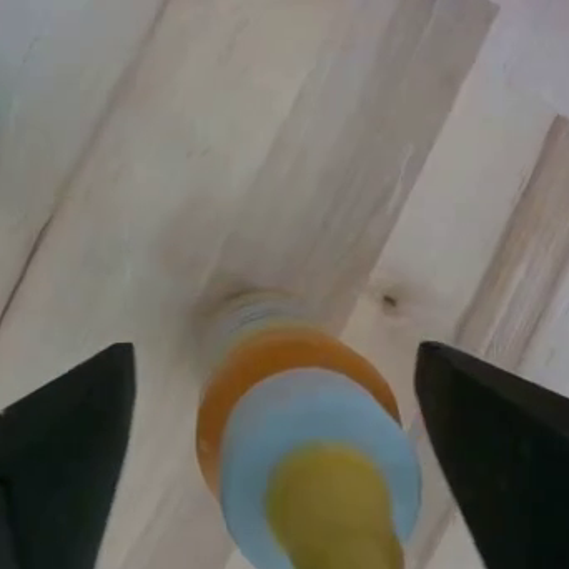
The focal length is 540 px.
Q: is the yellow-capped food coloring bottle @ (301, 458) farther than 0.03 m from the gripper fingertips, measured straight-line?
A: Yes.
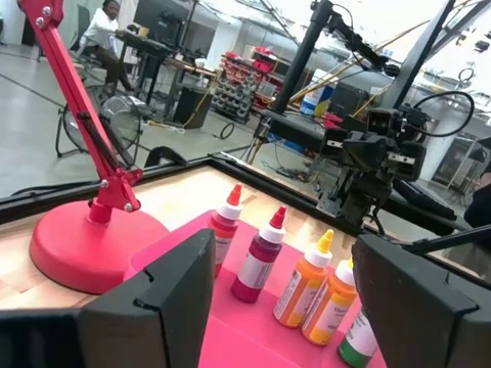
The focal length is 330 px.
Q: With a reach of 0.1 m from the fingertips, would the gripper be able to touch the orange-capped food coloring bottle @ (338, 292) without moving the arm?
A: No.
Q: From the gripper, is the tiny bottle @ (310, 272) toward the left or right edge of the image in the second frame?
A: Right.
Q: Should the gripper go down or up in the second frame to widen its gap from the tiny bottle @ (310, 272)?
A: Up.
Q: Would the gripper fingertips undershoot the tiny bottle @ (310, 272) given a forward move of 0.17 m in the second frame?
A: Yes.
